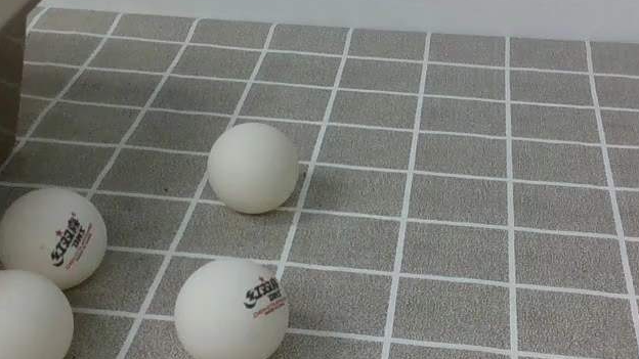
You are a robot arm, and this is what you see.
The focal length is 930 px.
The range from the camera to the spot at x=529, y=354 is 0.35m.
From the spot at x=185, y=10 to the spot at x=105, y=304 it is 0.28m.
The camera is separated from the spot at x=416, y=166 by 0.46m.
The distance from the camera to the spot at x=475, y=287 is 0.38m.
The distance between the lens and the spot at x=105, y=304 is 0.37m.
